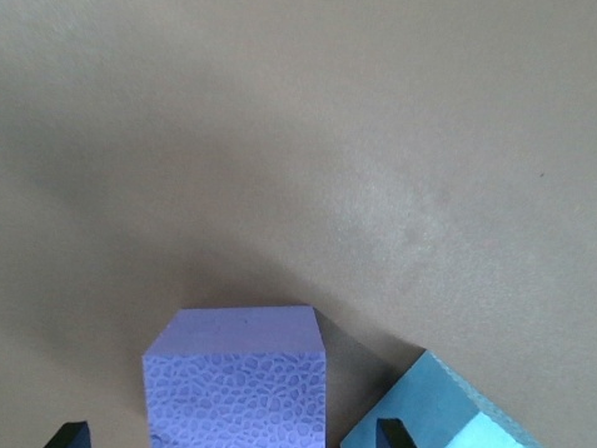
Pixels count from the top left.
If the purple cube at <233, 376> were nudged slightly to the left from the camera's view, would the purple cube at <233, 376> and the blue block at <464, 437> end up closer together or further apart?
further apart
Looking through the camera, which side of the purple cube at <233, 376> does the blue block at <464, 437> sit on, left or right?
right
